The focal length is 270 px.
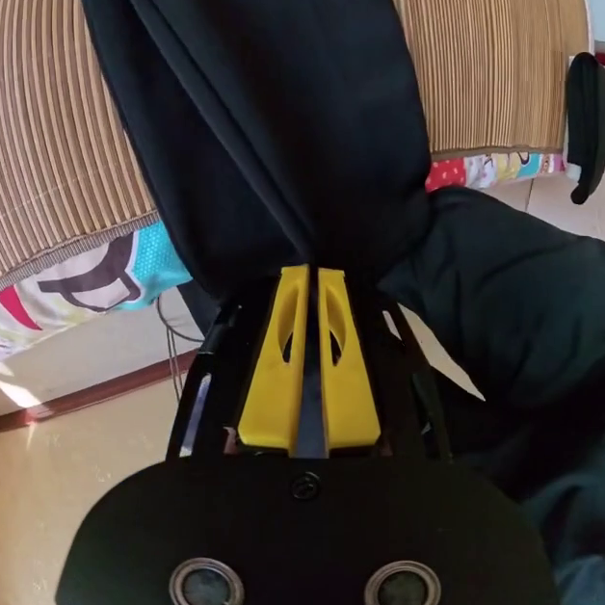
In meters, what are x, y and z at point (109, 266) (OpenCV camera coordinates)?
(-0.192, -0.032, 0.229)

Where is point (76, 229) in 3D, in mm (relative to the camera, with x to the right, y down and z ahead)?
(-212, -62, 195)

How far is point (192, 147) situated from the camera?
19.4cm

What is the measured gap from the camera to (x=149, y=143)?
176mm

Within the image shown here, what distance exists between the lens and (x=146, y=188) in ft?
0.68

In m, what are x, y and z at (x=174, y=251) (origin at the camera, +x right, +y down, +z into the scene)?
(-0.127, -0.048, 0.250)

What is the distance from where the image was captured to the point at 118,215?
209 mm

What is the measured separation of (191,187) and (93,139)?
10.1cm

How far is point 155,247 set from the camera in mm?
237

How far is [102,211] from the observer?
20.0 centimetres

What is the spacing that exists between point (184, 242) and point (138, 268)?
0.192 feet

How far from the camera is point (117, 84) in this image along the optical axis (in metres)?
0.14

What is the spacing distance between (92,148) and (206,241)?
0.14m

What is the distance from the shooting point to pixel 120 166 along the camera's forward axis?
18.6cm

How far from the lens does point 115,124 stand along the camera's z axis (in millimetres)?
164
